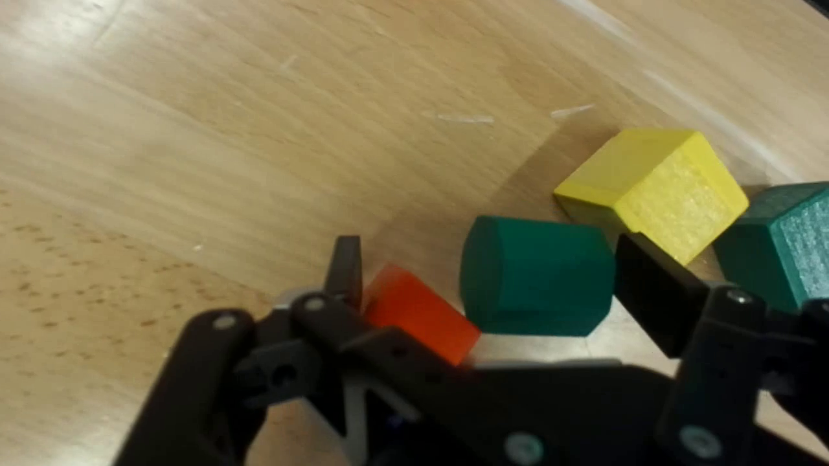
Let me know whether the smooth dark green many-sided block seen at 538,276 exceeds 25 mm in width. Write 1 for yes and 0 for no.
1

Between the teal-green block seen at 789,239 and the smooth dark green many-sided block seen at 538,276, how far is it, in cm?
10.5 cm

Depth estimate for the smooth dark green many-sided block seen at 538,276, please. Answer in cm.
14.0 cm

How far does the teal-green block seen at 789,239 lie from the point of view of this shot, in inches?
6.8 in

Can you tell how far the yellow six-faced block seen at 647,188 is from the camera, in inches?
6.0 in

